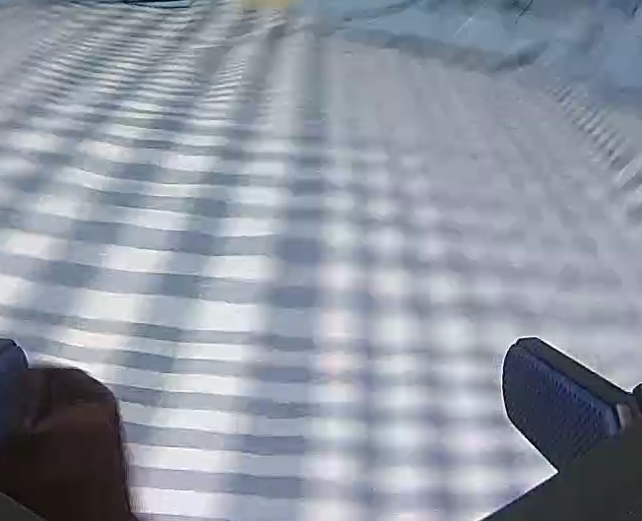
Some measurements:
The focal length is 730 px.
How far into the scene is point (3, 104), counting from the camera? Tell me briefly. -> I'd say 61.2cm.
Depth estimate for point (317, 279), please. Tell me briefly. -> 41.7cm or so.
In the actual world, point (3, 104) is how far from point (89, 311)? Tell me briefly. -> It comes to 34.7cm.
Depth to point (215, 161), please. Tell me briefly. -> Roughly 55.5cm from the viewpoint.
